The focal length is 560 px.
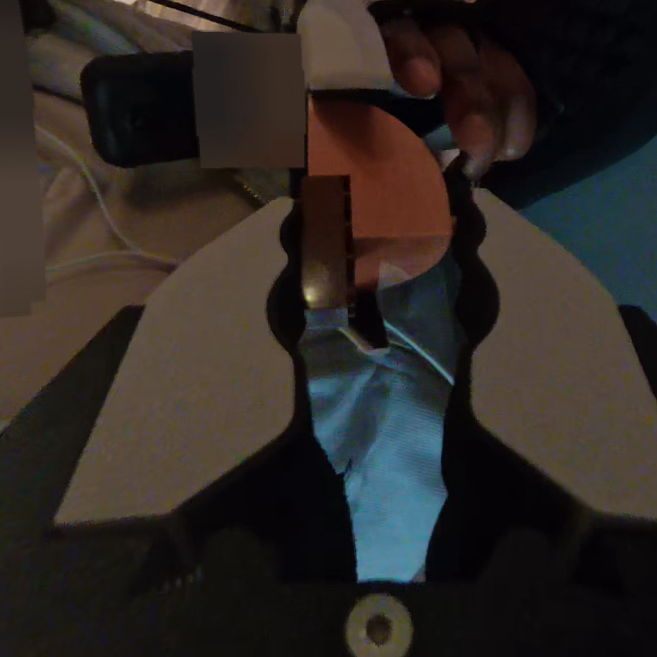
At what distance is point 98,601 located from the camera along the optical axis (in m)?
0.062

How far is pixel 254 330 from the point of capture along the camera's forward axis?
3.51 inches

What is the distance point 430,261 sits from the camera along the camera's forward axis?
0.434 ft

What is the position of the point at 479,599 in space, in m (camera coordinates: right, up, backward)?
(0.014, -0.024, -0.055)

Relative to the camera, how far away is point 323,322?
0.134 meters

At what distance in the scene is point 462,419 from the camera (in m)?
0.074

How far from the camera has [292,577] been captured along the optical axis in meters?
0.259

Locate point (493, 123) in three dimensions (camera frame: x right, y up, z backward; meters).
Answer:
(0.061, 0.075, -0.190)

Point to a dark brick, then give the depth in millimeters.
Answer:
(321,242), 123 millimeters

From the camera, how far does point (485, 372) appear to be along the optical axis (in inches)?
3.13

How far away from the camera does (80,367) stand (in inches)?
3.40
